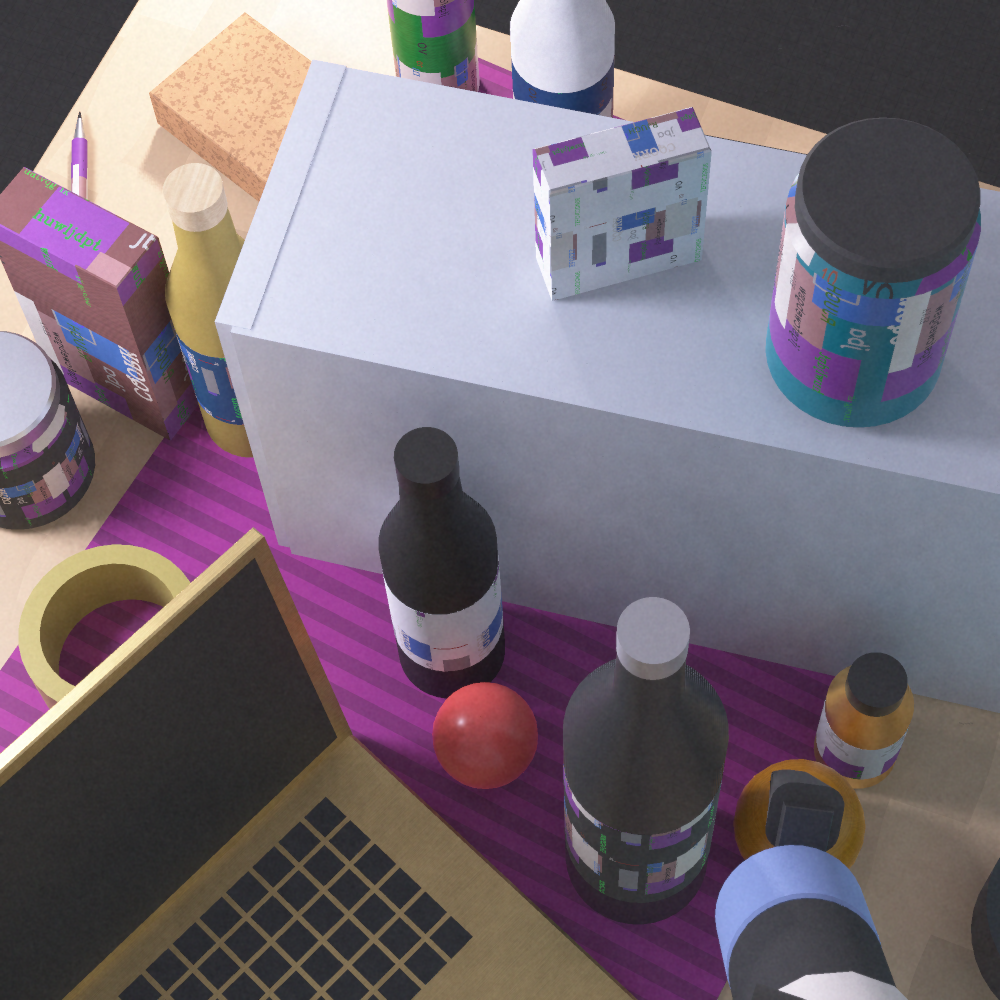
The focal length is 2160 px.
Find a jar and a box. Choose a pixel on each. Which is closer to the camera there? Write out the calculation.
Jar: at (871, 271), depth ≈ 87.8 cm
Box: at (621, 202), depth ≈ 97.2 cm
Comparison: 87.8 < 97.2
Answer: jar
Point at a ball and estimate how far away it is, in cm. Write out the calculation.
Position in the image: (485, 735)
Opposite edges: (447, 698), (521, 772)
Size in pixels = √((521 - 447)² + (772 - 698)²) = 105 px
Actual size ≈ 5.5 cm
Distance = focal length × actual size / size in pixels = 2160 × 5.5 / 105 = 113.1 cm
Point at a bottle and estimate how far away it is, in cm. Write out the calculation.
Position in the image: (642, 771)
Opposite edges: (563, 761), (724, 761)
Size in pixels = 724 - 563 = 161 px
Actual size ≈ 7.3 cm
Distance = focal length × actual size / size in pixels = 2160 × 7.3 / 161 = 97.9 cm
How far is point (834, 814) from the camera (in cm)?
90.2
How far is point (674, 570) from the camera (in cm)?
113.2
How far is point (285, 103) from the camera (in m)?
1.35
